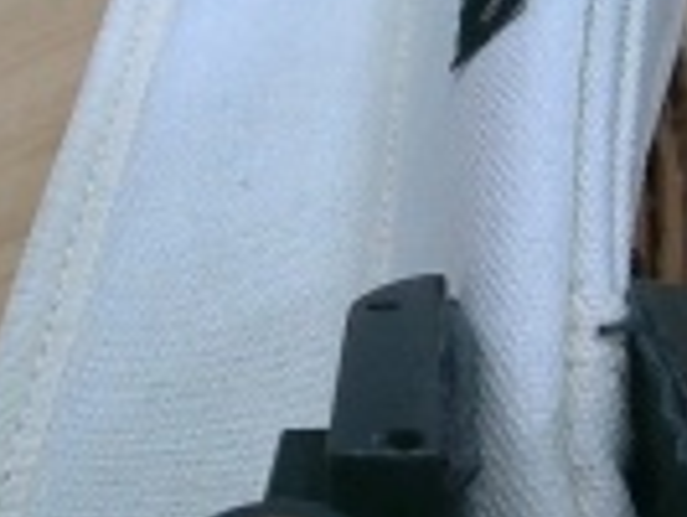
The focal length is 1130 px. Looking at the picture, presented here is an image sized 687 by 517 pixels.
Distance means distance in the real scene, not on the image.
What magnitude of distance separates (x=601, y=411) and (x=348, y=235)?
0.095m

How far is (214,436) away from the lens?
17.2 cm

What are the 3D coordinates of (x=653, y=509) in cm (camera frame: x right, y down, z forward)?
(2.6, 2.1, 9.1)

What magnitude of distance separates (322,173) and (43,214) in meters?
0.048

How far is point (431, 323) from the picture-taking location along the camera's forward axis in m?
0.101

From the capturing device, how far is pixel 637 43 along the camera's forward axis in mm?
129

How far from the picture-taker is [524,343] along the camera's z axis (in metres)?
0.104

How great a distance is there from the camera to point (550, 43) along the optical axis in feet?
0.424

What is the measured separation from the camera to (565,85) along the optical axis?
125mm

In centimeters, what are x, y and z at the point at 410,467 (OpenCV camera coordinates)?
(0.5, 1.5, 8.0)

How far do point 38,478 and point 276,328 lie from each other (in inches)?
1.68

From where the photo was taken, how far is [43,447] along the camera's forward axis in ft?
0.571

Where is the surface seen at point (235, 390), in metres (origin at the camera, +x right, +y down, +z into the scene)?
(-0.016, 0.021, 0.176)

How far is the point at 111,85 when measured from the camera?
21.6 cm

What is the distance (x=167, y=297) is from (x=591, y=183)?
0.090m

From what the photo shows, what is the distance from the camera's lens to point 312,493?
8.8 cm
